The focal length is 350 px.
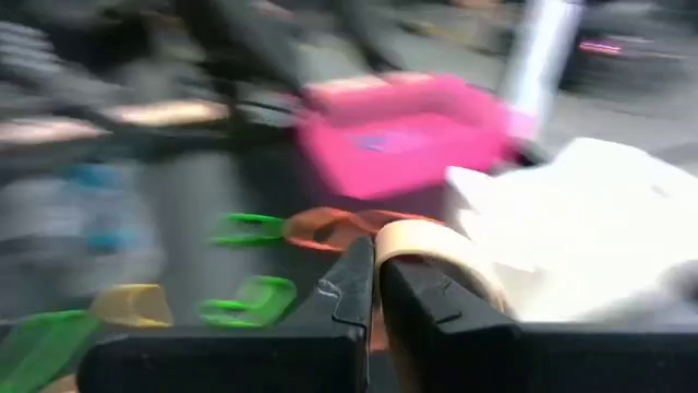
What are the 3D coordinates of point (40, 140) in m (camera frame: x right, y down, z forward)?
(-0.409, -0.071, 0.467)

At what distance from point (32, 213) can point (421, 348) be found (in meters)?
0.503

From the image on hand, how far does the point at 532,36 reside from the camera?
152.3 centimetres

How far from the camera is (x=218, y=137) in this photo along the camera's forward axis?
0.537m

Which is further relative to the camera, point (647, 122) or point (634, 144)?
point (647, 122)

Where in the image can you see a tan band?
(437, 251)

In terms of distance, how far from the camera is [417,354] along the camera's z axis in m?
0.071

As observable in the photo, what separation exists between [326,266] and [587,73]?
125.67 inches

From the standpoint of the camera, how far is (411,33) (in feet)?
14.359

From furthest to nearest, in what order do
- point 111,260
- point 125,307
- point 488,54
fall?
1. point 488,54
2. point 111,260
3. point 125,307

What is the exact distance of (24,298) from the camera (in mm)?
303

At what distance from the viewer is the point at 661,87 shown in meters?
2.896

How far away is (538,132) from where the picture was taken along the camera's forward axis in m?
2.318

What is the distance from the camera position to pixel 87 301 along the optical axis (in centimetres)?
30.7

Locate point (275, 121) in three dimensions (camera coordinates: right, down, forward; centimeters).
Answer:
(-11.3, -11.3, 55.4)

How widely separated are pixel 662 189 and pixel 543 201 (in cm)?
9.8

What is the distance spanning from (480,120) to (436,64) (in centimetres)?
316.3
